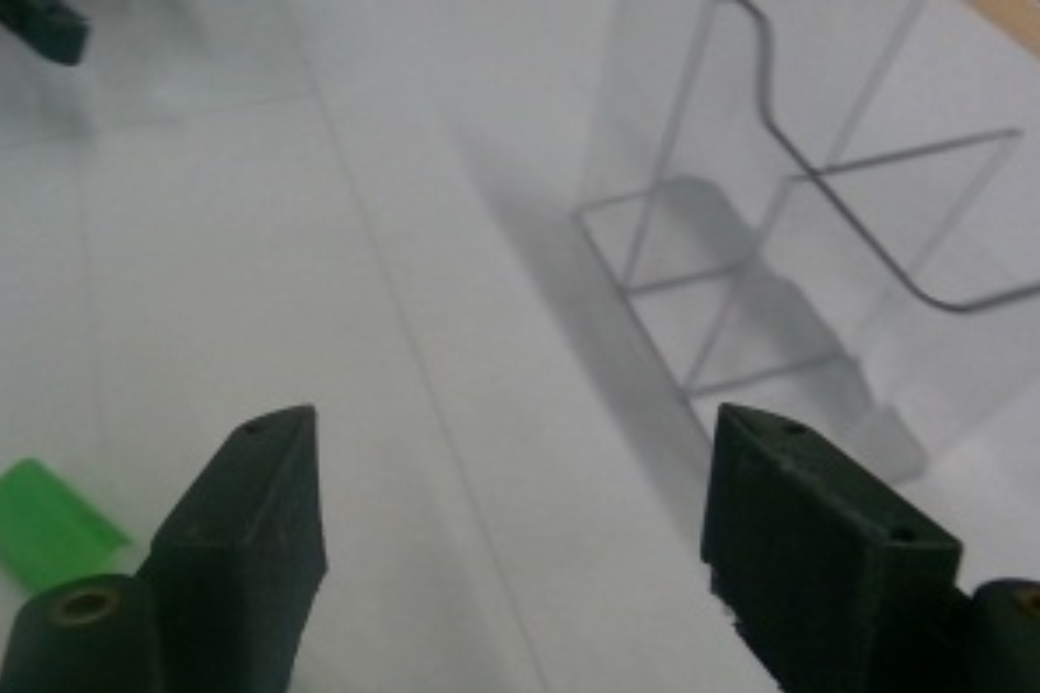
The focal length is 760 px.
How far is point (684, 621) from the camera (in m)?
0.185
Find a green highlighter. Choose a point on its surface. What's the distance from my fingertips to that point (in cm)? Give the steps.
Where the fingertips would meet: at (506, 477), depth ~ 11.2 cm
Green highlighter: at (33, 523), depth ~ 18.3 cm
Forward = object depth - fingertip depth = 18.3 - 11.2 = 7.1 cm
Right of the fingertips ~ -10.9 cm
Down from the fingertips ~ 1.6 cm
Total distance = sqrt(forward**2 + right**2 + down**2) = sqrt(7.1**2 + (-10.9)**2 + 1.6**2) = 13.1 cm
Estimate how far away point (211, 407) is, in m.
0.218
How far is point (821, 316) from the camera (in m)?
0.169
